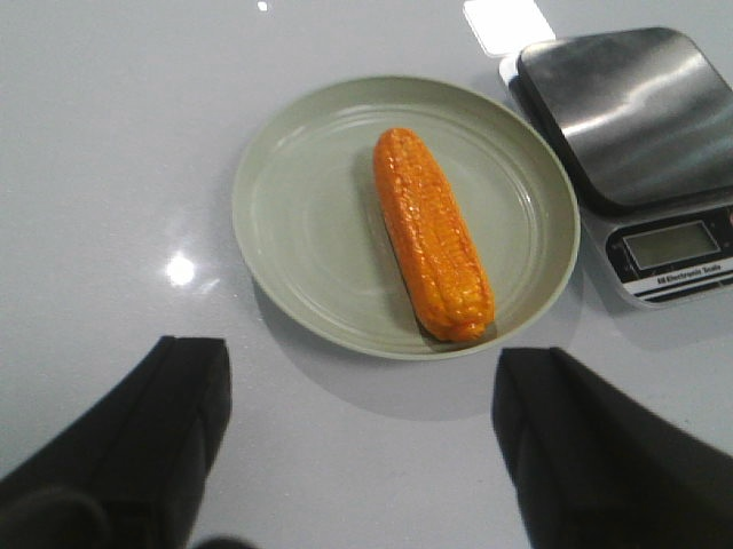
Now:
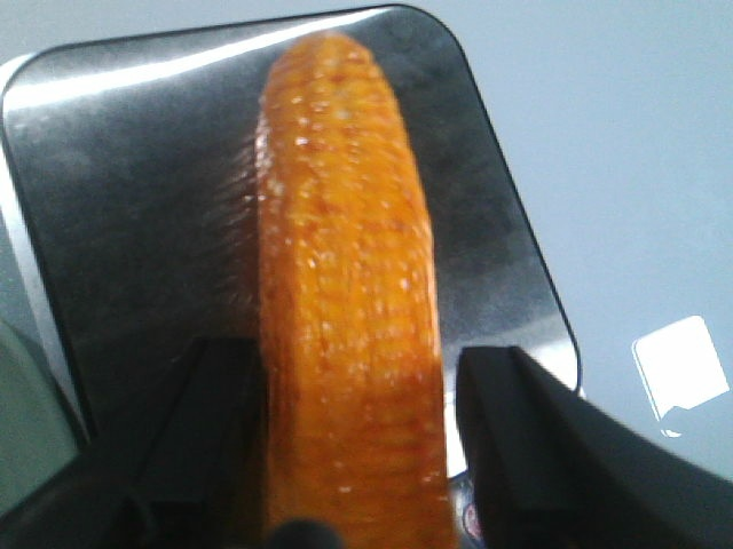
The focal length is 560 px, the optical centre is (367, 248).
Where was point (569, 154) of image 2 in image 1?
out of view
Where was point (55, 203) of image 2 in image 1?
[539, 84]
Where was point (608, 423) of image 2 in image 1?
on the gripper
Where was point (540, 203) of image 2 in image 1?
out of view
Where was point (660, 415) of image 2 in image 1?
out of view
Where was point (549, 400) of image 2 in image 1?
on the gripper
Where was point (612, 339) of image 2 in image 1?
out of view
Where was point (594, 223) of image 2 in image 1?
out of view
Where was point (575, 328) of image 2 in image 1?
out of view
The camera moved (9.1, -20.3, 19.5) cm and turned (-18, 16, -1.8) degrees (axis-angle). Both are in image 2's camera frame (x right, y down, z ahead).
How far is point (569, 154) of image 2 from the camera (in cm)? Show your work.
Match in image 1: out of view, so can't triangulate
Estimated depth ≈ 24.7 cm
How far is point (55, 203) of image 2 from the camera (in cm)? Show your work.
Match in image 1: (539, 84)
Lens distortion: small
Without the rotation = (539, 84) rotated by (18, -16, 1.8) degrees = (398, -116)
Parallax in x = 398 - 55 = 343 px
Pixels from centre = 398 - 367 = 31 px
Depth = (focal length · move right - pixels from centre · move ahead) / parallax = (560 · 9.1 - 31 · 19.5) / 343 = (5096 - 604.5) / 343 = 4491.5 / 343 = 13.1 cm
